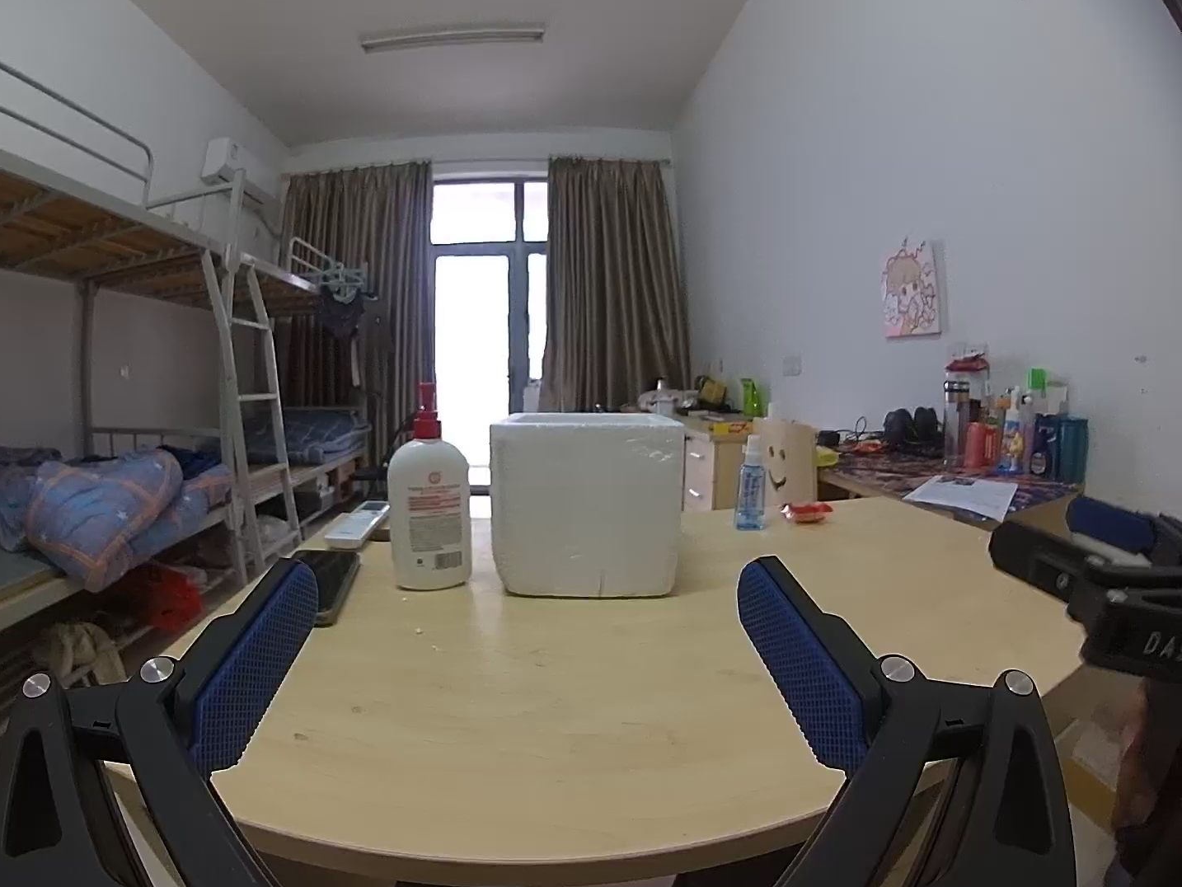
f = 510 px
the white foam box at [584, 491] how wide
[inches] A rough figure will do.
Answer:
7 in
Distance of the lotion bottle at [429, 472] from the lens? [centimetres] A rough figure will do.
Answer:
46 cm
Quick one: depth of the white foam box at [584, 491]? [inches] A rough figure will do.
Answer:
17 in
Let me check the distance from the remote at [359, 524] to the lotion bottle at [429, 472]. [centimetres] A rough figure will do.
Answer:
22 cm
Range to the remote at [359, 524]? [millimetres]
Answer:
615 mm
